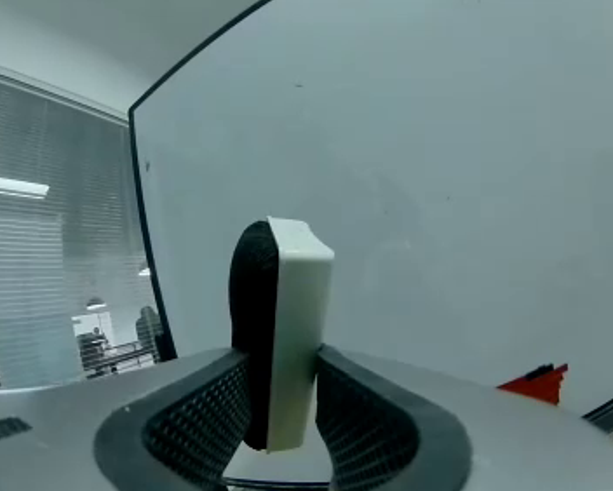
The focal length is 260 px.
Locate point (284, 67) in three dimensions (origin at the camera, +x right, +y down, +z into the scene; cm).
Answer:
(-3.1, -27.9, 35.9)

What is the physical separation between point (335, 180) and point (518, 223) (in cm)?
22.1

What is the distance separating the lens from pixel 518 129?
0.814 feet

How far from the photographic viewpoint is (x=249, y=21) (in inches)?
15.28

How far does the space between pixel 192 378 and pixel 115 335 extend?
1192 mm

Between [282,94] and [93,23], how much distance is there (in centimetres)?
149.7

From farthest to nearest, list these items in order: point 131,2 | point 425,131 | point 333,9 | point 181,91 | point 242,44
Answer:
point 131,2
point 181,91
point 242,44
point 333,9
point 425,131

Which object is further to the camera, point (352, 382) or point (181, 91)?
point (181, 91)

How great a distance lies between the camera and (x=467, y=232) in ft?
0.897

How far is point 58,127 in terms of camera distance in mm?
830

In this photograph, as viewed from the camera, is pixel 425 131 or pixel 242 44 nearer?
pixel 425 131

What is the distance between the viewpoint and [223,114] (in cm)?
39.9

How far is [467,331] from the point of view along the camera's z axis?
271mm

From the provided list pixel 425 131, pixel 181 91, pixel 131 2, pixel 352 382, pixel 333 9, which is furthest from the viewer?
pixel 131 2

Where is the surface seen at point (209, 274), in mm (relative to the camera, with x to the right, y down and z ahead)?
(-152, 47, 399)

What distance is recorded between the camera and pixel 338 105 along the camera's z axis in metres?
0.328

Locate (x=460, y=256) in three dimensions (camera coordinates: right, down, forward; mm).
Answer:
(172, 14, 276)

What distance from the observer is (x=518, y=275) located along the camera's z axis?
25.2cm

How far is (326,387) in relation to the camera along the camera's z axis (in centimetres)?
10.0

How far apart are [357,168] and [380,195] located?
0.046 metres

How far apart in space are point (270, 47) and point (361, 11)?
0.520ft

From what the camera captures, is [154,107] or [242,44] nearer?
[242,44]

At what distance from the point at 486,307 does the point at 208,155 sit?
451 mm
